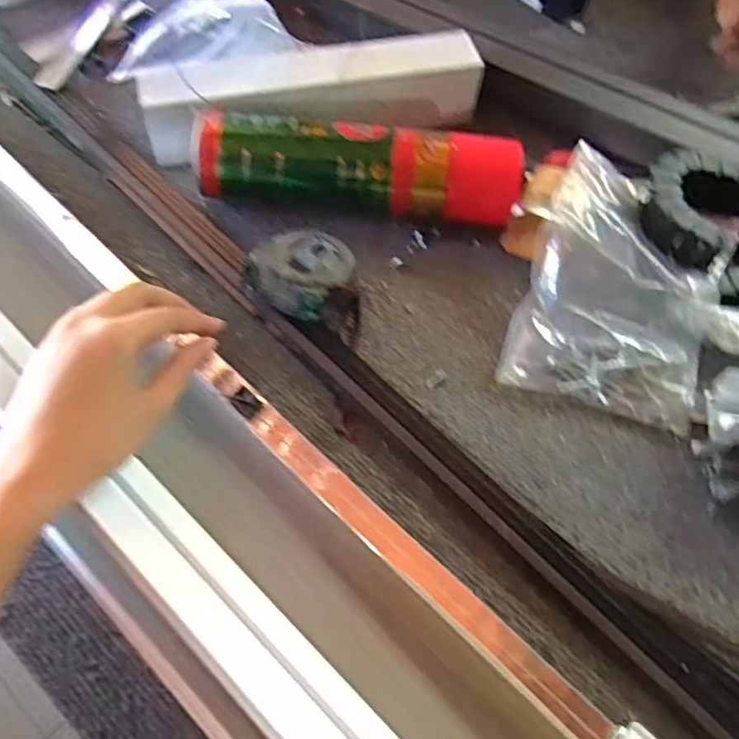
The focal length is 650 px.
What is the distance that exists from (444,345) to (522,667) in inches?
8.87

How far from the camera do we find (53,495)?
334 mm

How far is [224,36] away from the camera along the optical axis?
502mm

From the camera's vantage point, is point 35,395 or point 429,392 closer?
point 35,395

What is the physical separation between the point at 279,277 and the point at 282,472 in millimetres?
138

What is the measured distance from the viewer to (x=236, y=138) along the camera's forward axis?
490mm

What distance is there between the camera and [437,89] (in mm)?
571

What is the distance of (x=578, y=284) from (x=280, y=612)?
0.981 ft

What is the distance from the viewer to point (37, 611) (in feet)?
1.283

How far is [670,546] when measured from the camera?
0.415m

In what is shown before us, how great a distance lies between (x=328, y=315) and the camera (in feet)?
1.584

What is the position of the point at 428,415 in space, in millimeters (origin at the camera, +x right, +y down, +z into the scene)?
(41, 32, 452)

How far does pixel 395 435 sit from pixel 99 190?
331 millimetres

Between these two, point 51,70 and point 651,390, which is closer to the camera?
point 651,390

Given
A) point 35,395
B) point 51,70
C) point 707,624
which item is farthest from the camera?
point 51,70

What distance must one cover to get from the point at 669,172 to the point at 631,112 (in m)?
0.069

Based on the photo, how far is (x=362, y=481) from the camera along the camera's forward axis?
0.430m

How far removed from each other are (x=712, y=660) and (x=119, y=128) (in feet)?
2.019

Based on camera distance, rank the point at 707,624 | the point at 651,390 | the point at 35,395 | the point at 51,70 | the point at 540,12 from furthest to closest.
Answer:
the point at 540,12 → the point at 51,70 → the point at 651,390 → the point at 707,624 → the point at 35,395

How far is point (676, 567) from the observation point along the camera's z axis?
1.344 feet

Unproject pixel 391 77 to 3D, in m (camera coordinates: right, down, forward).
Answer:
(0.019, -0.248, 0.554)

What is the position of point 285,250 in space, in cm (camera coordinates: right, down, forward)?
(-6.0, -8.4, 46.4)

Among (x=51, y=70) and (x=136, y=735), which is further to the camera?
(x=51, y=70)
